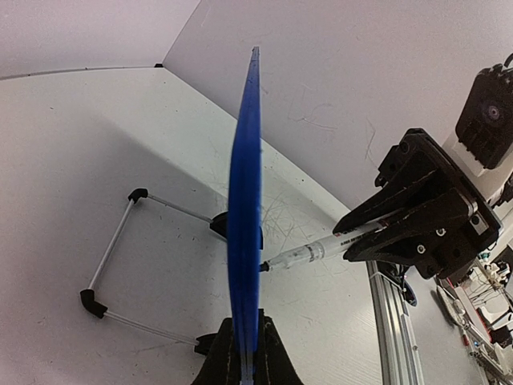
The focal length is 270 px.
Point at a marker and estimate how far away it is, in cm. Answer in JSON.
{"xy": [332, 245], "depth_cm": 13.0}
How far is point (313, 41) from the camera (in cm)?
64.4
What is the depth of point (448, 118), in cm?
61.5
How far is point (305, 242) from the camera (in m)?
0.45
